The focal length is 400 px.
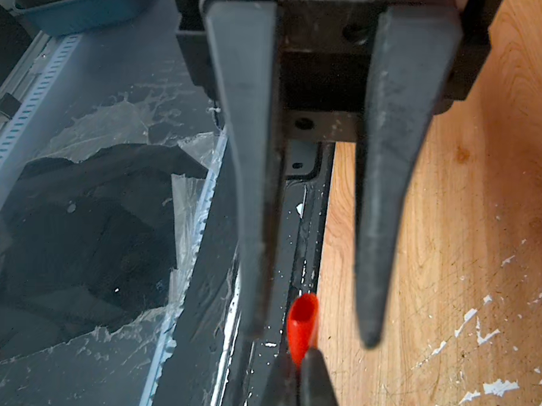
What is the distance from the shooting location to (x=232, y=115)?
0.11m

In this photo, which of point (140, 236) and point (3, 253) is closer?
point (140, 236)

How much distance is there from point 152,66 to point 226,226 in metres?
0.28

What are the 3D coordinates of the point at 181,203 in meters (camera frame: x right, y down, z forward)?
(-0.091, -0.002, 0.422)

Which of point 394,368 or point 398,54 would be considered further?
point 394,368

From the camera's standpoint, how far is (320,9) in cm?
11.0

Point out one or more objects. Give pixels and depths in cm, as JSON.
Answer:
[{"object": "red screw protection sleeve", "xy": [303, 320], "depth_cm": 9.8}]

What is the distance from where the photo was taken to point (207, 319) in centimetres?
35.7

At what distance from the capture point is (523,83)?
1.125ft

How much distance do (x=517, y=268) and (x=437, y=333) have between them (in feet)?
0.24

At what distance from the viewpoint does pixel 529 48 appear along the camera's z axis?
355 millimetres

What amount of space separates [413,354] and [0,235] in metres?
0.47

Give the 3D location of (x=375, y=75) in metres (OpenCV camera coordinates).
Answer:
(0.030, -0.034, 0.109)

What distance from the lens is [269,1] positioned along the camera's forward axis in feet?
0.36

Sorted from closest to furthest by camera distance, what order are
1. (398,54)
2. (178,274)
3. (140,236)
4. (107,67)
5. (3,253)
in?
(398,54) → (178,274) → (140,236) → (3,253) → (107,67)

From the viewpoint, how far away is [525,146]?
319 millimetres

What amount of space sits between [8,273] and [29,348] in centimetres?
9.8

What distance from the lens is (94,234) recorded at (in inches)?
17.58
